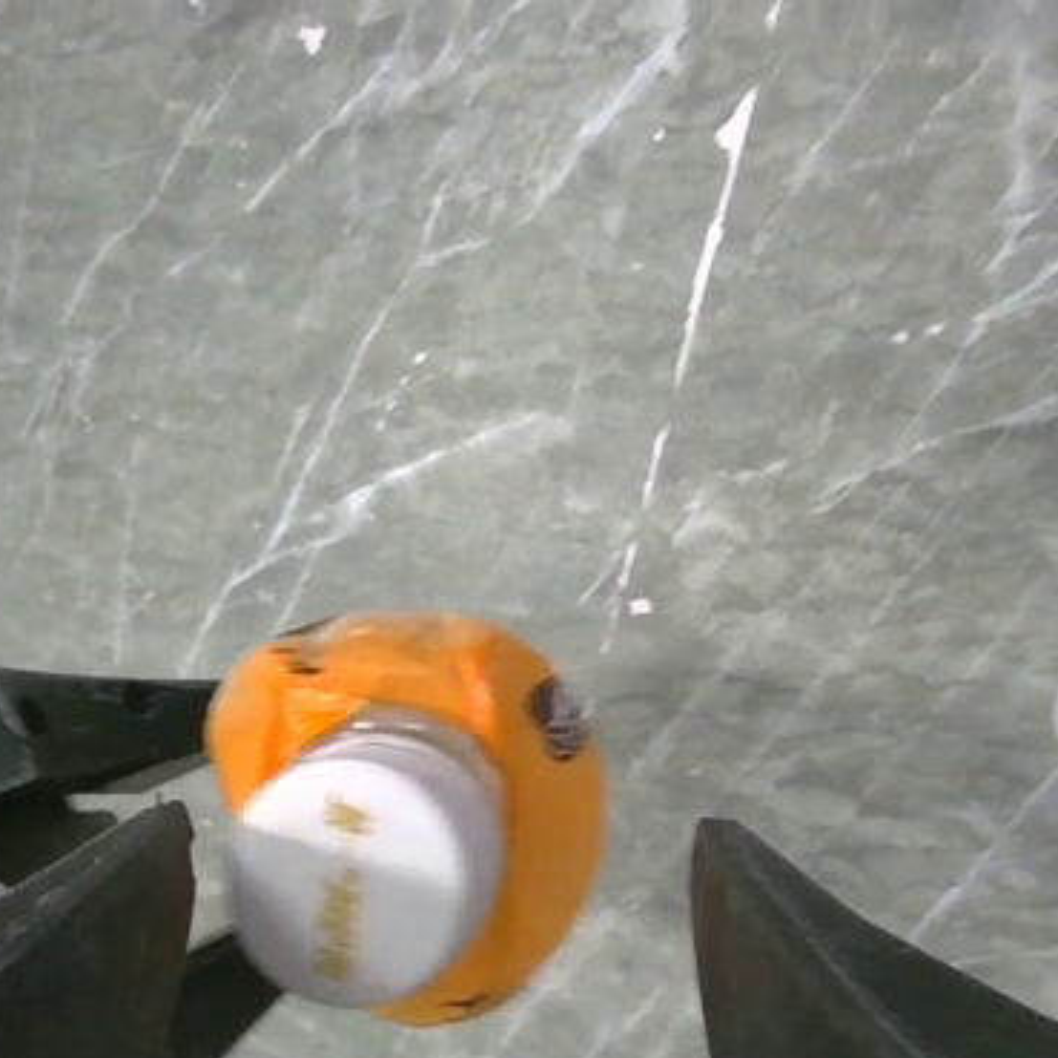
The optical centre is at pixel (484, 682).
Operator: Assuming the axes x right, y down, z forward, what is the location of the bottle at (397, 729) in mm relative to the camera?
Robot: -11, 6, 162
